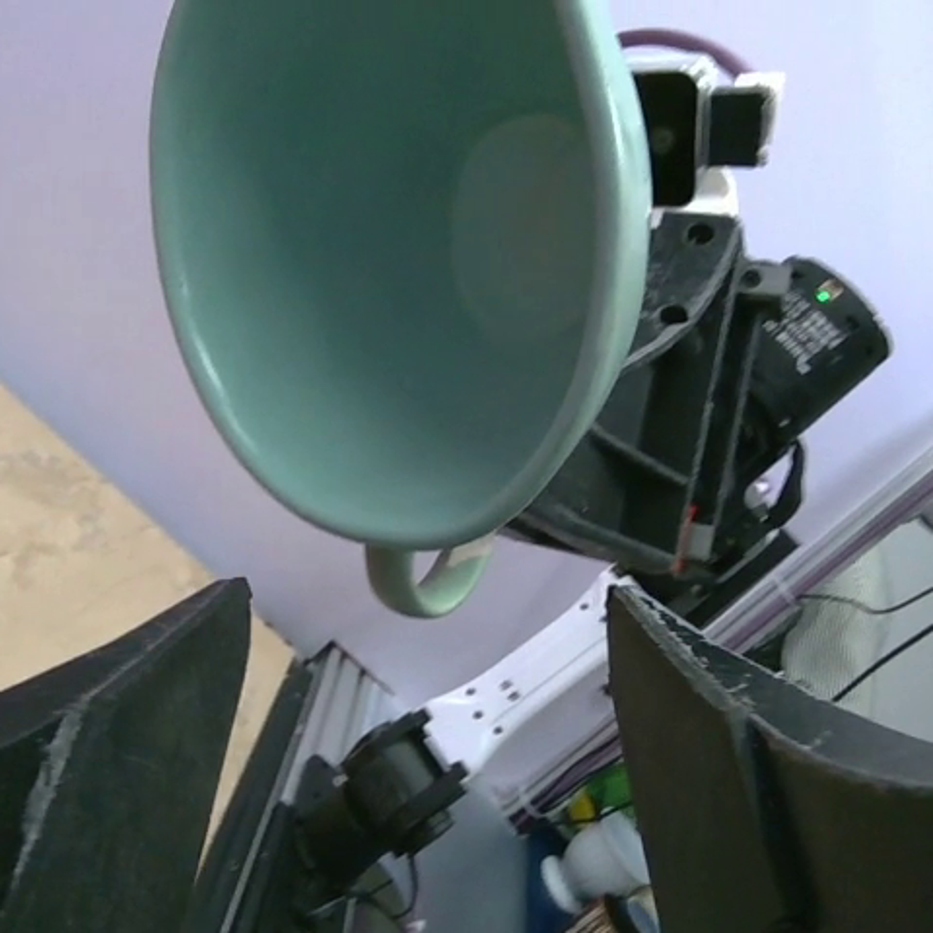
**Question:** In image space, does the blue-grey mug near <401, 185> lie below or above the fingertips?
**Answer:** above

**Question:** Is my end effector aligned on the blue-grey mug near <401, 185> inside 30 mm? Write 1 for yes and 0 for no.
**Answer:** 0

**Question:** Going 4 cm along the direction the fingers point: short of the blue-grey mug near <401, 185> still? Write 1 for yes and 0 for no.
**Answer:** 1

